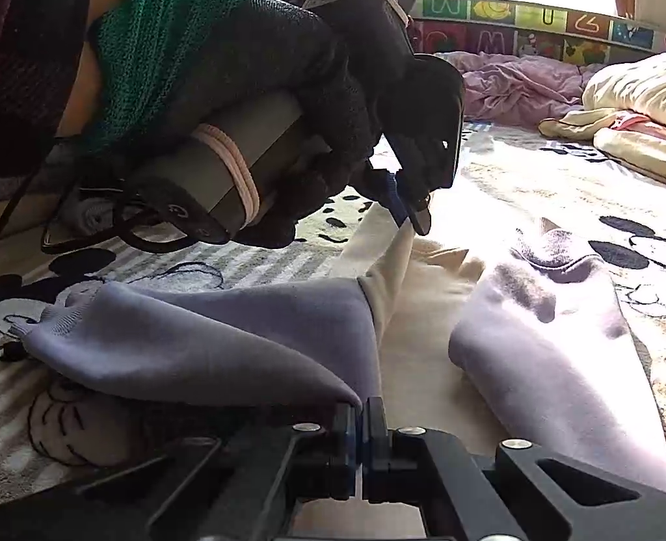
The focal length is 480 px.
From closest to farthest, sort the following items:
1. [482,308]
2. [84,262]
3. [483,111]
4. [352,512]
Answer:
[352,512]
[482,308]
[84,262]
[483,111]

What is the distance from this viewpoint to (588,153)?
91.8 centimetres

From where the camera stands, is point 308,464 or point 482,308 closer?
point 308,464

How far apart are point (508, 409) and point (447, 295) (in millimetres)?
141

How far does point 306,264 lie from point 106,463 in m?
0.23

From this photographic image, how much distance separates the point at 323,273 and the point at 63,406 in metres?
0.22

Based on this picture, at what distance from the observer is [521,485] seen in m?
0.07

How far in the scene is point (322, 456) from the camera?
0.10m

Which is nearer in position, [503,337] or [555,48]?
[503,337]

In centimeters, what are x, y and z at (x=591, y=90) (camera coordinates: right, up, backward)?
(66.3, 47.9, -106.8)

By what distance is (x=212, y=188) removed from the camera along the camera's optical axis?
153 millimetres

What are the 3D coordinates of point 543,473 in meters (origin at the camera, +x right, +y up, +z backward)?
(0.036, -0.035, -0.073)

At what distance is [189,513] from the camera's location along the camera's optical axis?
0.231 ft

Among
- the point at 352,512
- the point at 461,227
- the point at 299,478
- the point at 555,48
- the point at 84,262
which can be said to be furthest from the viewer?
the point at 555,48

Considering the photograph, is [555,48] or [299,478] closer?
[299,478]

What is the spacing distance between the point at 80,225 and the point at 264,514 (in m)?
0.48

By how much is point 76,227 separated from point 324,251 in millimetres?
277

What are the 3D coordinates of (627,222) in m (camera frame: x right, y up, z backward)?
(0.350, 0.061, -0.500)

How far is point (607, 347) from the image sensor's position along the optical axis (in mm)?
255

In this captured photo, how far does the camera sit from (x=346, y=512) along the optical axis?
17.2 centimetres

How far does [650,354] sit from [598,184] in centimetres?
47.6

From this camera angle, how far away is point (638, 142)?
0.80 meters

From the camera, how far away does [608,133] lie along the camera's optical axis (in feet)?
2.90
